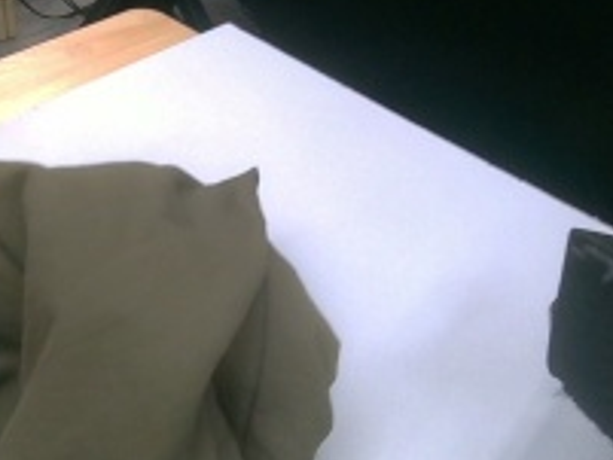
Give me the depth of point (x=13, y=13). ~1539 mm
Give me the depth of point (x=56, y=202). ~207 mm
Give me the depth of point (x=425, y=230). ~423 mm
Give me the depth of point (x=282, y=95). ~498 mm
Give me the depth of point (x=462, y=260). ~409 mm
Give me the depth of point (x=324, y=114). ~491 mm
